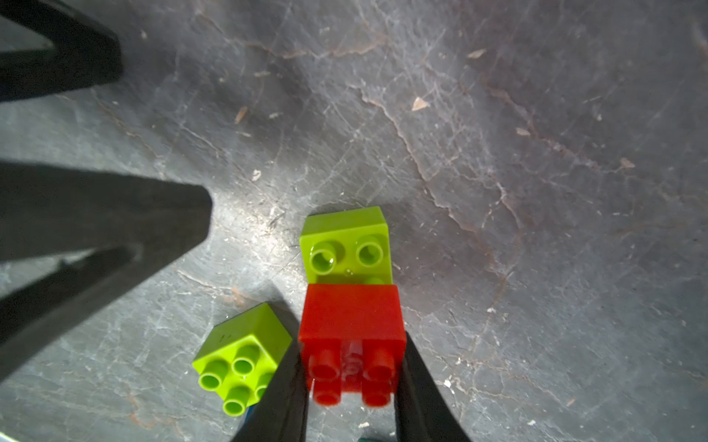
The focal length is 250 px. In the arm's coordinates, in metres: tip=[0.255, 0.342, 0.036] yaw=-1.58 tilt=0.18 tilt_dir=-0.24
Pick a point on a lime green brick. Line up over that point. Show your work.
Lime green brick: pixel (239, 355)
Where the gripper would land: (350, 356)
Offset right in the picture ≈ -0.043 m
Offset up in the picture ≈ -0.002 m
Picture right, in the arm's axes = (cos(yaw), sin(yaw)) = (cos(-1.58), sin(-1.58)) = (-0.009, -1.000)
Picture up, in the arm's axes = (-sin(yaw), cos(yaw)) = (1.000, -0.009)
Move = offset right × picture right + offset up × picture up = -0.043 × (-0.009, -1.000) + (-0.002) × (1.000, -0.009) = (-0.002, 0.043) m
New position = tip + move = (0.255, 0.342) + (-0.002, 0.043) = (0.253, 0.385) m
Distance to move = √((-0.002)² + 0.043²) = 0.043 m
Already lined up (within 0.02 m)? 0.043 ≥ 0.02, so no
